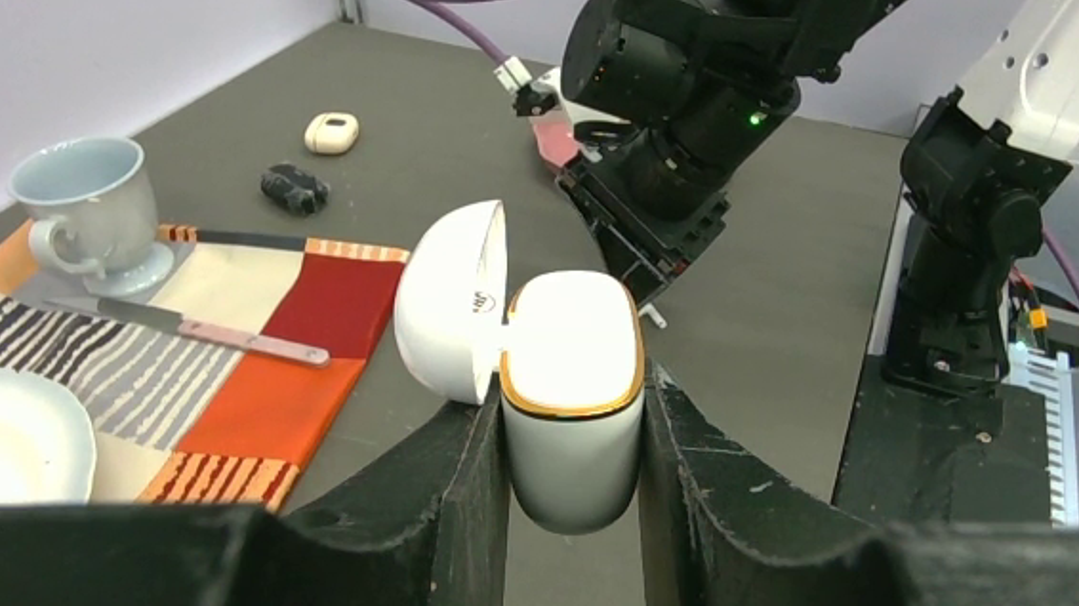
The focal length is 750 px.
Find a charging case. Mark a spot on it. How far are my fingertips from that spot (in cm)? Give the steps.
Where the fingertips would meet: at (574, 379), depth: about 14.9 cm
Charging case: at (567, 353), depth: about 11.7 cm
Ahead = object depth - fingertip depth = 11.7 - 14.9 = -3.2 cm
Right of the fingertips: about -0.1 cm
Down from the fingertips: about -0.8 cm
Total distance = sqrt(ahead^2 + right^2 + down^2) = sqrt((-3.2)^2 + (-0.1)^2 + (-0.8)^2) = 3.3 cm
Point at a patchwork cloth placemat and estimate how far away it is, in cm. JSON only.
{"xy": [199, 420], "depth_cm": 46.6}
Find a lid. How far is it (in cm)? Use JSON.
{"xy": [452, 282], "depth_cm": 11.4}
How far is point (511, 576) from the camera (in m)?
0.396
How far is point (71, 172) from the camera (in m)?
0.533
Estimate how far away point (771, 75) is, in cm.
36.9
